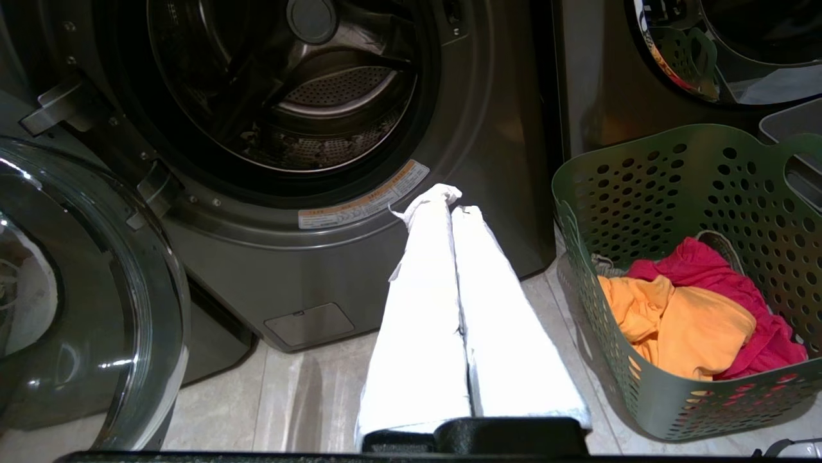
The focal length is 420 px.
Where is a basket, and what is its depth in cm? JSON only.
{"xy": [674, 192], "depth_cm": 70.0}
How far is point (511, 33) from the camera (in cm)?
54.2
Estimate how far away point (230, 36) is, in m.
0.972
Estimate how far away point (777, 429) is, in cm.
58.9
